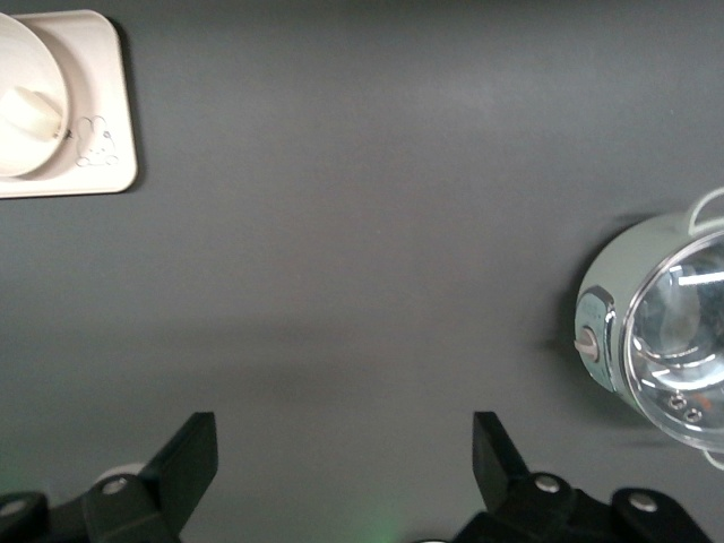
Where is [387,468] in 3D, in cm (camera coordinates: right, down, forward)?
(3.4, 29.1, 64.8)

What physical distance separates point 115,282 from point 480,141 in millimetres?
534

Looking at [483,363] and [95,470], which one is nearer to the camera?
[483,363]

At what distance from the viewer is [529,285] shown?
0.578 metres

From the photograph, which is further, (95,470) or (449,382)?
(95,470)

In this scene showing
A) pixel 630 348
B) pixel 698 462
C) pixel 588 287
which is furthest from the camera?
pixel 698 462

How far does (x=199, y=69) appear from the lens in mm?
554

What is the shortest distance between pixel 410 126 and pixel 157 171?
13.37 inches

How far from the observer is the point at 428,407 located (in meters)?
0.624

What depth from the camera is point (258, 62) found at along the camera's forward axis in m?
0.547

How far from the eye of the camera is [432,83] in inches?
21.13

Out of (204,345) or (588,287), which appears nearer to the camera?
(588,287)

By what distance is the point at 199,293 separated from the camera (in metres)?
0.613

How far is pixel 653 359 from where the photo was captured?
21.55 inches

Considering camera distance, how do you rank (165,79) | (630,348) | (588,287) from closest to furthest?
(630,348), (588,287), (165,79)

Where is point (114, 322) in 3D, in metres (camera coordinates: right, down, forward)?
(-0.363, 0.072, 0.631)

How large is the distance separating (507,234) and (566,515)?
1.652 ft

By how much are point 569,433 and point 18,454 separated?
0.843 metres

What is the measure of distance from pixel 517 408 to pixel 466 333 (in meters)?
0.135

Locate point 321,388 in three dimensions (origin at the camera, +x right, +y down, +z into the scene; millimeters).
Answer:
(-62, 166, 629)

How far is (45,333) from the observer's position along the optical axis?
2.104ft

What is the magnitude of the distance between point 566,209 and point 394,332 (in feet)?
0.900

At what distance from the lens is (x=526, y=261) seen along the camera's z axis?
572 mm
